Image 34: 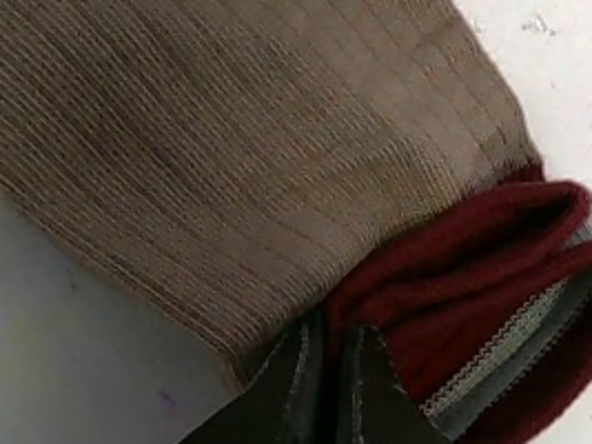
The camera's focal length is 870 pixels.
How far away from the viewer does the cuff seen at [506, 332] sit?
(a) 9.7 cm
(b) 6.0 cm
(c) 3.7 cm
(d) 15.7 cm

d

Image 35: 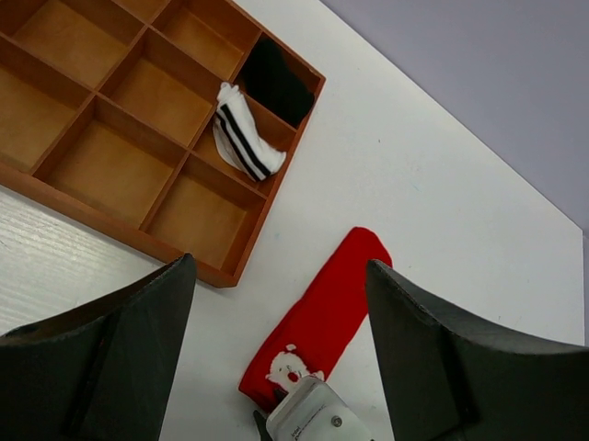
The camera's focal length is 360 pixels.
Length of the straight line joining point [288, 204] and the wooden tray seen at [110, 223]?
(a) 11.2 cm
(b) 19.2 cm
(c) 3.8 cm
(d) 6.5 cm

b

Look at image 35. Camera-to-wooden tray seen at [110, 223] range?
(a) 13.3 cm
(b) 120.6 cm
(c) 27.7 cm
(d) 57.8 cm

c

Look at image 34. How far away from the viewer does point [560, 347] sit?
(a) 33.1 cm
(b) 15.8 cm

b

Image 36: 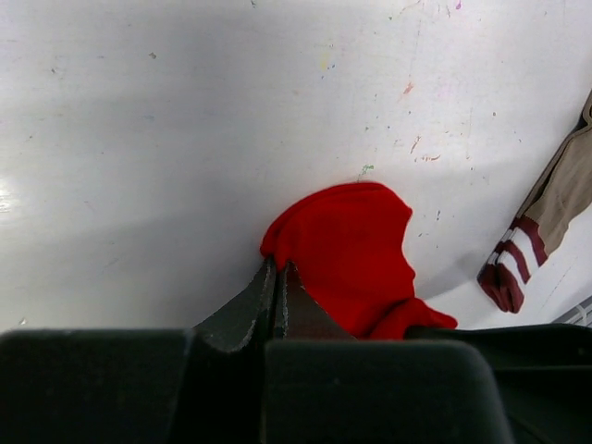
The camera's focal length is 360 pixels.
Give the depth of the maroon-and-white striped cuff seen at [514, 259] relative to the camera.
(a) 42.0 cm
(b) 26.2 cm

b

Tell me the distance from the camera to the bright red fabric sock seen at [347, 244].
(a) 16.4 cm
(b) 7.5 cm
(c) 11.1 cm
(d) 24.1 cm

a

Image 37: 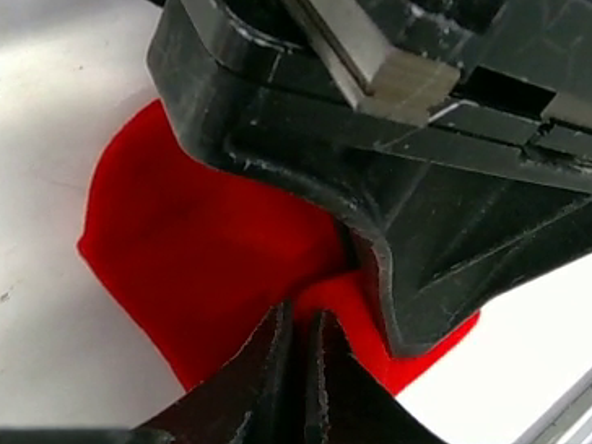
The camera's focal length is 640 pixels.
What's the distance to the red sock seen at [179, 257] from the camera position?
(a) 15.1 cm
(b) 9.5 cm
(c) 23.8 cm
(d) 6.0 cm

a

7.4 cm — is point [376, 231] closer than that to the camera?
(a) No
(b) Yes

a

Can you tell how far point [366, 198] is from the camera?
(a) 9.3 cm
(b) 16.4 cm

a

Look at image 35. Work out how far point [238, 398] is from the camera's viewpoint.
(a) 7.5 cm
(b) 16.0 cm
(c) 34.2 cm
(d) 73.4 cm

c

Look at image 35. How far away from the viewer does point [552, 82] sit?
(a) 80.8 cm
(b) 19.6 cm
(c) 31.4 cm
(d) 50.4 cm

d

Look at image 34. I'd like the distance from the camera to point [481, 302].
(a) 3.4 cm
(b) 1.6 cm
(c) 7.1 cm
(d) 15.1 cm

d

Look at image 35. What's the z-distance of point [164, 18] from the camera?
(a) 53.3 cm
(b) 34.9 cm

b

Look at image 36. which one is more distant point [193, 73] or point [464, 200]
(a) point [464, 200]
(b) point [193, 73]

a

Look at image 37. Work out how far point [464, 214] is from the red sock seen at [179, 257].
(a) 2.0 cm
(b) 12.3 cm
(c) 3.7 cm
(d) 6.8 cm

d

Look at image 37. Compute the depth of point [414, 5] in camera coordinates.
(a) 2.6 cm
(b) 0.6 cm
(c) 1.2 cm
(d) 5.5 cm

d

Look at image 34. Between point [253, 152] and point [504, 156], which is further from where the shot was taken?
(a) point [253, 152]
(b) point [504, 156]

b

